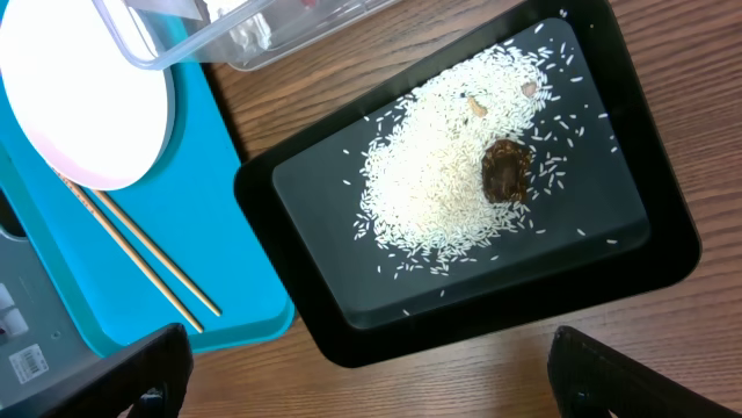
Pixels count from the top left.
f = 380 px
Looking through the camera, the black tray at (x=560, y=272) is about 0.274 m away.
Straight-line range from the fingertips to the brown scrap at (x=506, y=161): 0.202 m.
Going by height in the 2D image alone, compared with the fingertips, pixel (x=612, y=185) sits higher.
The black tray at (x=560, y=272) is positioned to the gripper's right.
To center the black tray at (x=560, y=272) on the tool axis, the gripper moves 0.140 m right and 0.086 m down.
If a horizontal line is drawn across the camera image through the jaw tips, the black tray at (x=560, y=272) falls above it.
